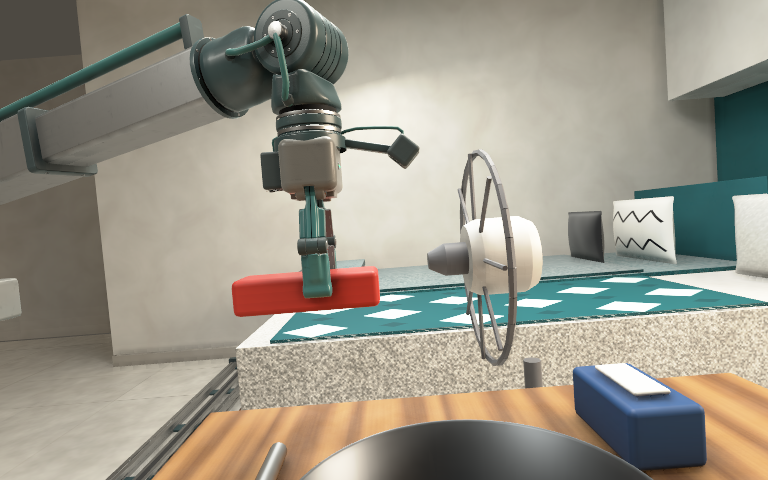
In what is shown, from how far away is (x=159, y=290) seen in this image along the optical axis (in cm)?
333.4

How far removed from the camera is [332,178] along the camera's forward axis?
0.407 meters

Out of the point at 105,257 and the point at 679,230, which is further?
the point at 105,257

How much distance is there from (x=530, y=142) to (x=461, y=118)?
1.773 ft

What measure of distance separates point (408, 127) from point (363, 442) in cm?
317.3

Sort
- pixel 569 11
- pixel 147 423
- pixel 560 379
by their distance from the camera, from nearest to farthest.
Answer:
pixel 560 379, pixel 147 423, pixel 569 11

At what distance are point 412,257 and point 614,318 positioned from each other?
2.037 m

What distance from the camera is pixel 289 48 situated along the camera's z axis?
1.311 ft

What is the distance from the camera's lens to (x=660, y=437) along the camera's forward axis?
0.344 m

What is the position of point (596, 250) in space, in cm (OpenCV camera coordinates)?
(121.4, 6.0, 255.0)

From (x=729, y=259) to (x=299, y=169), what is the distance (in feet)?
8.934

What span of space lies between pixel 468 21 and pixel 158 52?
7.456 feet

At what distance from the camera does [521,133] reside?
3.294 meters

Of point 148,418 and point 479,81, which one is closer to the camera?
point 148,418

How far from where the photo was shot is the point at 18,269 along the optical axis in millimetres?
4523

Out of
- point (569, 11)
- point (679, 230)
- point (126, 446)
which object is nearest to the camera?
point (126, 446)

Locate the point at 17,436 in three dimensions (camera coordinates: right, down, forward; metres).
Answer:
(-1.820, 0.976, 2.217)

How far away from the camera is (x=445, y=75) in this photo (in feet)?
10.739

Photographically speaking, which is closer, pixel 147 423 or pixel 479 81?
pixel 147 423

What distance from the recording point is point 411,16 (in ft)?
10.674

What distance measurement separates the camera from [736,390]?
48.0 centimetres

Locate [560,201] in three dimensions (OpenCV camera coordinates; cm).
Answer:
(131.2, -28.6, 331.8)

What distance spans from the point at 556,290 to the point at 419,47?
7.252ft
